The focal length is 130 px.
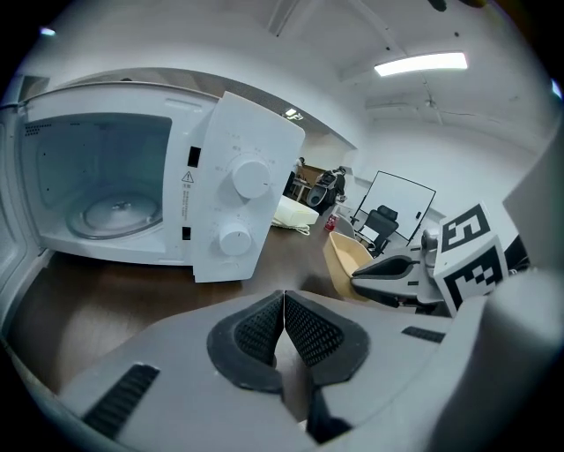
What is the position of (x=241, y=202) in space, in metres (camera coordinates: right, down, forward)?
(-0.047, -0.026, 0.144)

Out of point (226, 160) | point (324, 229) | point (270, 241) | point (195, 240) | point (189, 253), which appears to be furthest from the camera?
point (324, 229)

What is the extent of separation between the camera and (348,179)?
10.247 feet

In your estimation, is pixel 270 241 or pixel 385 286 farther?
pixel 270 241

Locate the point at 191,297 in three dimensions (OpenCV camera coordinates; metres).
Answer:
(-0.133, 0.106, 0.157)

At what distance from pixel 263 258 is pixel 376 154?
344.0 cm

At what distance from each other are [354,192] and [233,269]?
3.41 m

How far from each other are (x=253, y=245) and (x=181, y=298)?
5.27 inches

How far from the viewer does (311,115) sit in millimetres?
2094

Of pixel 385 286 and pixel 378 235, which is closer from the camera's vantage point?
pixel 385 286

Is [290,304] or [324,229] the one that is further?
[324,229]

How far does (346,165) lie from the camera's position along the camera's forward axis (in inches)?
120.31

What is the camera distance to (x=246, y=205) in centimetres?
14.8

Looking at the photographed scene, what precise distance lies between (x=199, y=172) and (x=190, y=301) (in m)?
0.17

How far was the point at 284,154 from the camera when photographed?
0.14 metres

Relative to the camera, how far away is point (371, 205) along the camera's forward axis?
2.36m

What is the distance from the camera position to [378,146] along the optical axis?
2.37m

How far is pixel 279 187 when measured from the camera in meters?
0.16

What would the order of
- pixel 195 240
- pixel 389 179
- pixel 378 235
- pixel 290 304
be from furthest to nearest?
1. pixel 389 179
2. pixel 378 235
3. pixel 195 240
4. pixel 290 304

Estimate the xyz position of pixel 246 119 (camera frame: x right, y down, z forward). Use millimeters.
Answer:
(-34, -99, 103)

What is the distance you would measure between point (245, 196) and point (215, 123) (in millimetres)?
76

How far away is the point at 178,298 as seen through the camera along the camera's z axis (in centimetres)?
14.6

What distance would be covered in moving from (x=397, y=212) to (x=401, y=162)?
1155 millimetres
